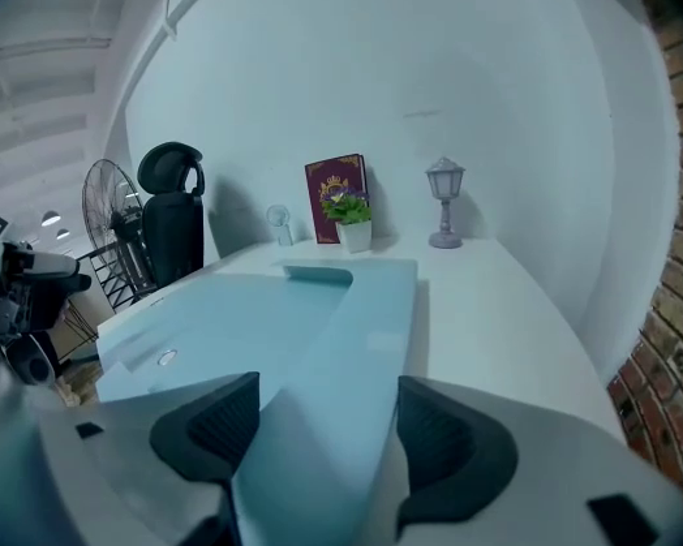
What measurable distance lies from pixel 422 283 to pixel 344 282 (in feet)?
0.45

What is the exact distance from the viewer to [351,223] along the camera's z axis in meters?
0.41

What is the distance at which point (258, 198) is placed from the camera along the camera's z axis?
649 millimetres

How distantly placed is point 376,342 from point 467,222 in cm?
46.2

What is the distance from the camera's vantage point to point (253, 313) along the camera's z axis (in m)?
0.19

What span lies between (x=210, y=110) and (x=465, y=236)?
3.318 ft

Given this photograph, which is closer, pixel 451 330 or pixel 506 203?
pixel 451 330

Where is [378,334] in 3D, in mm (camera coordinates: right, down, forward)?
(23, 38, 119)

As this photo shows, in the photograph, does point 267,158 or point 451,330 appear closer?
point 451,330

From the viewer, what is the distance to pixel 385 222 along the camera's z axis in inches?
20.38

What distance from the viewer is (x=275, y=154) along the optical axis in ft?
1.82

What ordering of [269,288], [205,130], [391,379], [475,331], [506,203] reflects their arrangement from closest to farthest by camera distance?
1. [391,379]
2. [475,331]
3. [269,288]
4. [506,203]
5. [205,130]

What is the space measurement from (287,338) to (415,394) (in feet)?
0.35

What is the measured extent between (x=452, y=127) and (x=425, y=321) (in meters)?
0.45

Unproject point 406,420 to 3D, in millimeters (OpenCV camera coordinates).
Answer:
(30, 67, 75)

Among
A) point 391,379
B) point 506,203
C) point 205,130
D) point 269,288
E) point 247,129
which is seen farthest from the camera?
point 205,130

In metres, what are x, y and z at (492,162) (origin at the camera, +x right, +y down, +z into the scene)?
(0.345, -0.251, 0.354)

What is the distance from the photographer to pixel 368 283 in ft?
0.52

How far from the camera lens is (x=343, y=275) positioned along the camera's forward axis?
0.20 metres

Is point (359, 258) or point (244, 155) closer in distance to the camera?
point (359, 258)

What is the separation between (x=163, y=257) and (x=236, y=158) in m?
0.45

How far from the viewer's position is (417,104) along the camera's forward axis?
36.3cm

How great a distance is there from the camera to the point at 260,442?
69 mm
